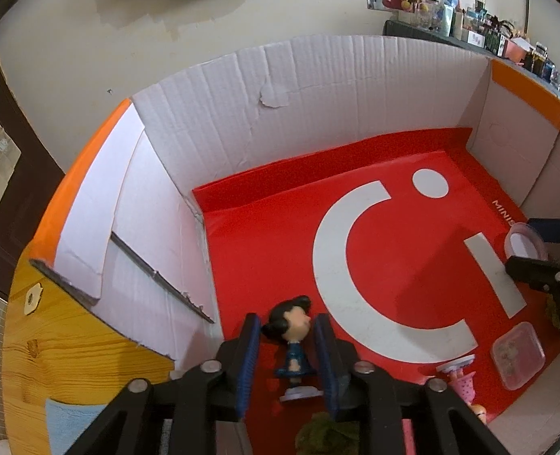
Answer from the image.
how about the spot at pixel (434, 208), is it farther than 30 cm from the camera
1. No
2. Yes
1. No
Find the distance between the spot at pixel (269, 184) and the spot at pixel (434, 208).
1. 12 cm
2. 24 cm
1. 12 cm
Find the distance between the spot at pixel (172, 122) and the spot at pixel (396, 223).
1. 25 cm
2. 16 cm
2. 16 cm
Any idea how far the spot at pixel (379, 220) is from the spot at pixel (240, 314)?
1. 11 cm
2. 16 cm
1. 11 cm
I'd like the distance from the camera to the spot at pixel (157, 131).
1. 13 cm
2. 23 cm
1. 13 cm
